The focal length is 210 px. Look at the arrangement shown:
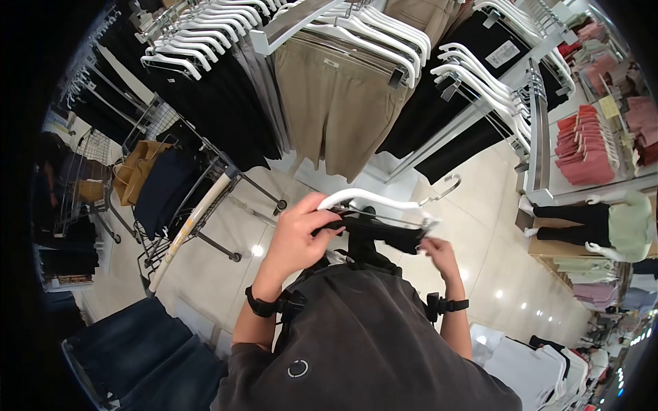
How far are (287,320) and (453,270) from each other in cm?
38.2

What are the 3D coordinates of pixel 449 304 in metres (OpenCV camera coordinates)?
(0.225, 0.213, 0.420)

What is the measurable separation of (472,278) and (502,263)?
48.9 cm

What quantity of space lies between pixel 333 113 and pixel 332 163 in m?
0.36

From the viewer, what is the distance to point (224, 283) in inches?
44.44

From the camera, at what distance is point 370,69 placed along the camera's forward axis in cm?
35.0

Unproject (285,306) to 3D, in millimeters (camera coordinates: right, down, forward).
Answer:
(-114, 159, 318)

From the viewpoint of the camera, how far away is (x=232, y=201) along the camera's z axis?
136.5 centimetres

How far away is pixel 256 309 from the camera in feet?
0.94

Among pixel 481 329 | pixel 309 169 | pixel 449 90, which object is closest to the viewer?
pixel 449 90

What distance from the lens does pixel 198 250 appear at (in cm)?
104.5

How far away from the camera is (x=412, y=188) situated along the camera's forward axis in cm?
157.7

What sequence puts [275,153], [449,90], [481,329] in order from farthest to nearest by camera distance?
[481,329]
[275,153]
[449,90]

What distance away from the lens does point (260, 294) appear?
286mm

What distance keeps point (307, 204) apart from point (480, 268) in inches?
73.35

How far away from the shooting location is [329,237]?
0.978ft

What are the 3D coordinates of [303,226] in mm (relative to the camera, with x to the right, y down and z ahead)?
(-63, 17, 263)

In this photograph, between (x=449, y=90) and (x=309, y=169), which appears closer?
(x=449, y=90)

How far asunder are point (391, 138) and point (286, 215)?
0.93m

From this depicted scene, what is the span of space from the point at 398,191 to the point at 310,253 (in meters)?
1.32

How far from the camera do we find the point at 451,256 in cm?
47.0
